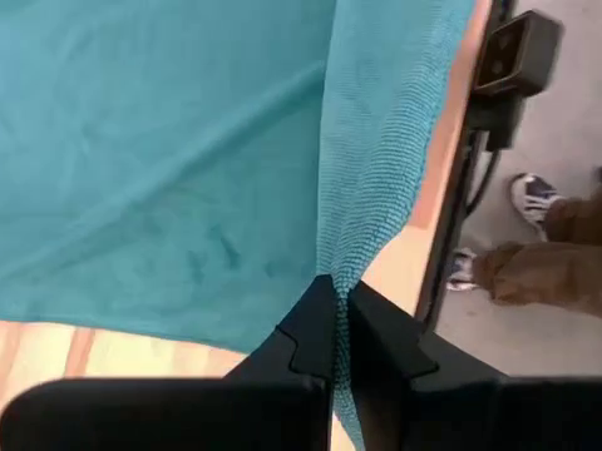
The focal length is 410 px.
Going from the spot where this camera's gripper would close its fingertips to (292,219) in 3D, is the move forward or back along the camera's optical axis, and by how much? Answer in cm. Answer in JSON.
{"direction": "forward", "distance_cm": 18.9}

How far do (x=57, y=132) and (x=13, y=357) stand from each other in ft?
0.492

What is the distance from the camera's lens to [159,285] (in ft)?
0.921

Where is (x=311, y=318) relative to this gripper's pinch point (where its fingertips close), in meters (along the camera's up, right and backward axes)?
(0.002, -0.009, 0.030)

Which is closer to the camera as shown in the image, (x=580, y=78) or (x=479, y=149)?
(x=479, y=149)

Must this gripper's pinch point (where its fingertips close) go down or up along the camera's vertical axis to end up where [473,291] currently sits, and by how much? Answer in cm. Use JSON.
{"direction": "down", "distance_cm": 17.4}

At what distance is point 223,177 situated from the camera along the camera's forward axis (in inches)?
11.31

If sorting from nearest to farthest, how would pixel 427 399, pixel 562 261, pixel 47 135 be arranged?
pixel 427 399, pixel 47 135, pixel 562 261

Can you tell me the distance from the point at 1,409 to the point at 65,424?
303 millimetres

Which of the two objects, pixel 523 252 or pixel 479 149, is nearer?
pixel 479 149

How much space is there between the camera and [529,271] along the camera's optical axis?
97.4cm

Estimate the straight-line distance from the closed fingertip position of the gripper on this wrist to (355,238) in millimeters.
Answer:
17

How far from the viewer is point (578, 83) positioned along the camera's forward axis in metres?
1.192

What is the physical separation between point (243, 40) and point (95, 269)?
187mm

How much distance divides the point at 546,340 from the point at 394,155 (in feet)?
4.577

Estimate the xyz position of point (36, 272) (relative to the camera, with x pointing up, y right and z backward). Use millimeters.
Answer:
(-31, -172, -264)

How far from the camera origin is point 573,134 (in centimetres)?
119.5

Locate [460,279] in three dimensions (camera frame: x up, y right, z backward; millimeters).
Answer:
(-156, 457, -1152)

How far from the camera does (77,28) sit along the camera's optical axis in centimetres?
26.3

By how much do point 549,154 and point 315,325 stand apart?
1.341m

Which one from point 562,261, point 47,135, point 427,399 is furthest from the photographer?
point 562,261

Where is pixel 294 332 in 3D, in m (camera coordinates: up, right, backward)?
(-0.019, -0.001, -0.073)

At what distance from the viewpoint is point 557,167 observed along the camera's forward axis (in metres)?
1.187

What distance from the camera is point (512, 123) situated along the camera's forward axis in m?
0.293

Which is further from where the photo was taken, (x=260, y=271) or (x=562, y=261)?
(x=562, y=261)

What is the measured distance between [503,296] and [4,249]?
3.645 feet

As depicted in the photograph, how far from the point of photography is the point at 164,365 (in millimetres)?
284
